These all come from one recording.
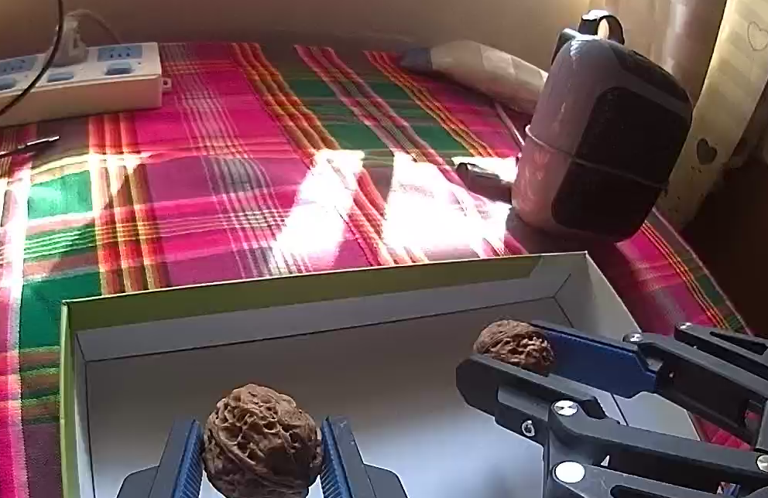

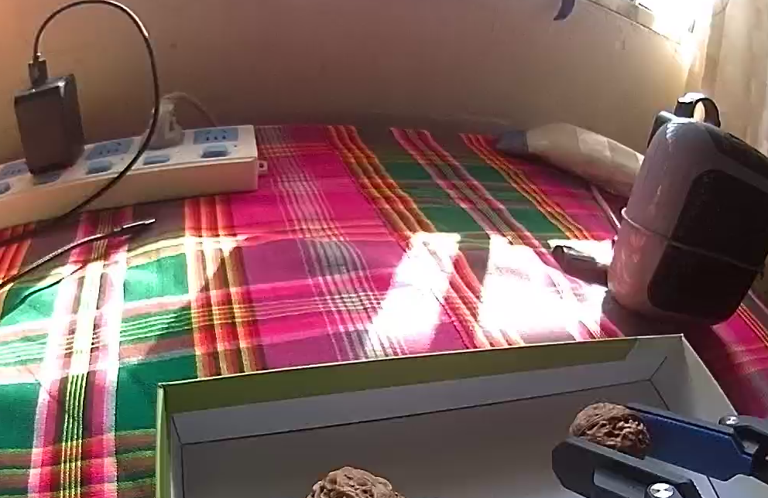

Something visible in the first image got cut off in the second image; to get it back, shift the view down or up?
down
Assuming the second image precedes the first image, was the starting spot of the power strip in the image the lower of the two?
yes
